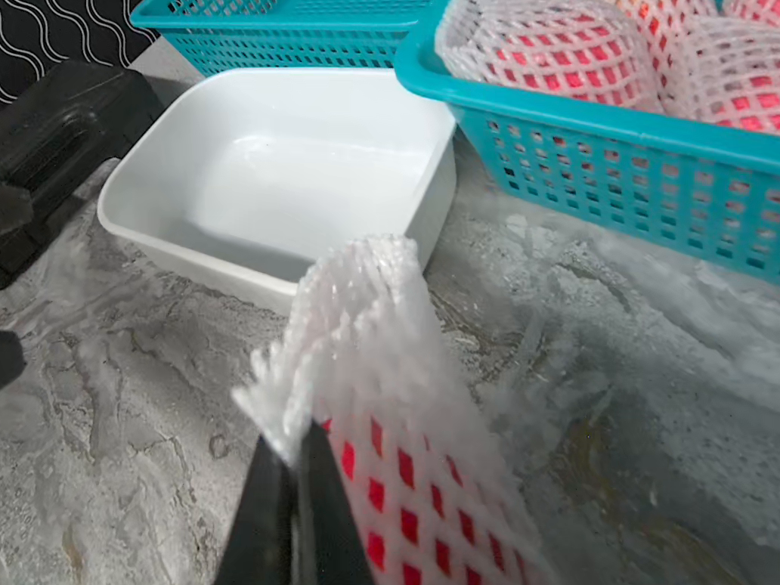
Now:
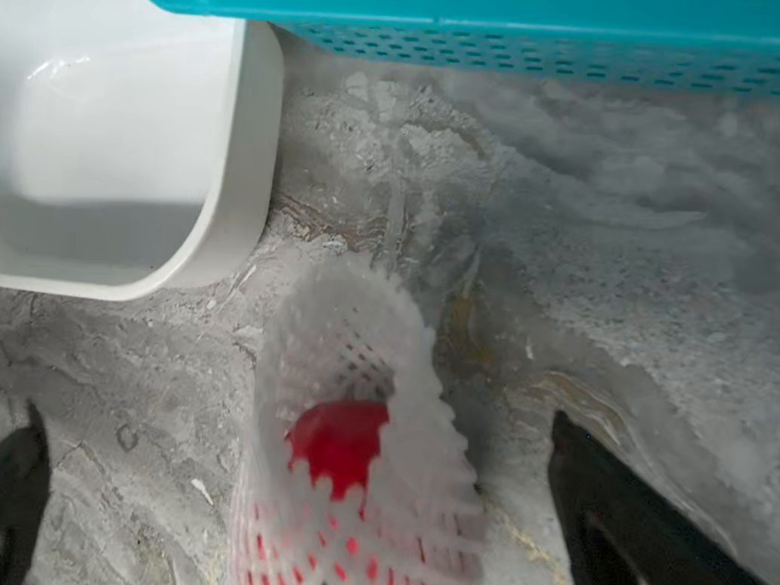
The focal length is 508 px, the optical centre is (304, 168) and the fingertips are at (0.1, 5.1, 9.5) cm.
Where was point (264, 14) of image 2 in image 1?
[495, 107]
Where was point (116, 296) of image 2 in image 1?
[268, 292]
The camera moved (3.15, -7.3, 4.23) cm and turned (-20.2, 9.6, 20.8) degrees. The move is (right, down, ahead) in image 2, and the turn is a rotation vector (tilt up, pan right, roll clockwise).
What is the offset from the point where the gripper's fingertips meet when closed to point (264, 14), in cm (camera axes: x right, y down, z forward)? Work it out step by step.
Same point in image 1: (495, 107)
Lens distortion: small
With the camera's turn undone = (495, 107) rotated by (20.2, -9.6, -20.8) degrees = (352, -138)
Disparity in y = -138 - 14 = -152 px
Pixels from centre = -138 - 168 = -306 px
Depth = (focal length × move down - pixels from centre × move ahead) / disparity = (508 × (-7.3) - (-306) × 4.23) / (-152) = (-3708.4 - (-1294.38)) / (-152) = -2414.02 / (-152) = 15.9 cm
Right of the camera ≈ -1.2 cm
Down from the camera ≈ -4.5 cm
From the fingertips = (right, down, depth) - fingertips = (-1.2, -4.5, 15.9) - (0.1, 5.1, 9.5) = (-1.3, -9.6, 6.4) cm
Between the fingers? no
